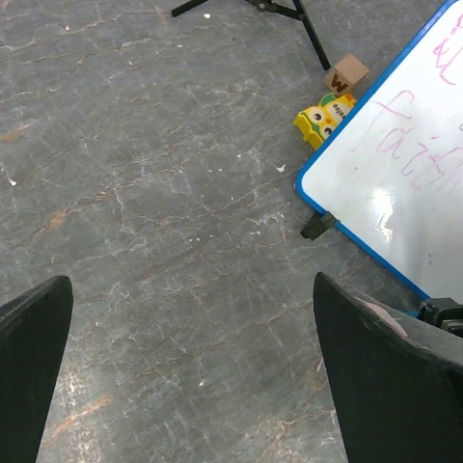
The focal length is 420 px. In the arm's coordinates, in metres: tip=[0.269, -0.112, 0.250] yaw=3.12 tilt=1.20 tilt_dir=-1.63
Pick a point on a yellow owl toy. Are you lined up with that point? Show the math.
Yellow owl toy: pixel (318, 118)
Going straight down, the gripper lands at: (164, 336)
Error right in the picture ≈ 0.156 m
Error up in the picture ≈ 0.221 m
Picture right, in the arm's axes = (cos(yaw), sin(yaw)) = (cos(3.12), sin(3.12)) = (-1.000, 0.022)
Picture up, in the arm's axes = (-sin(yaw), cos(yaw)) = (-0.022, -1.000)
Move = error right * picture right + error up * picture up = 0.156 * (-1.000, 0.022) + 0.221 * (-0.022, -1.000) = (-0.161, -0.218) m
Target = tip + move = (0.269, -0.112) + (-0.161, -0.218) = (0.108, -0.330) m
Distance to move = sqrt((-0.161)^2 + (-0.218)^2) = 0.271 m
Lined up (within 0.02 m)? 0.271 >= 0.02, so no
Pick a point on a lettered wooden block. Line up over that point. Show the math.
Lettered wooden block: pixel (347, 71)
Going straight down, the gripper lands at: (164, 336)
Error right in the picture ≈ 0.189 m
Error up in the picture ≈ 0.273 m
Picture right, in the arm's axes = (cos(yaw), sin(yaw)) = (cos(3.12), sin(3.12)) = (-1.000, 0.022)
Picture up, in the arm's axes = (-sin(yaw), cos(yaw)) = (-0.022, -1.000)
Move = error right * picture right + error up * picture up = 0.189 * (-1.000, 0.022) + 0.273 * (-0.022, -1.000) = (-0.195, -0.269) m
Target = tip + move = (0.269, -0.112) + (-0.195, -0.269) = (0.074, -0.381) m
Distance to move = sqrt((-0.195)^2 + (-0.269)^2) = 0.332 m
Lined up before the move (within 0.02 m)? 0.332 >= 0.02, so no
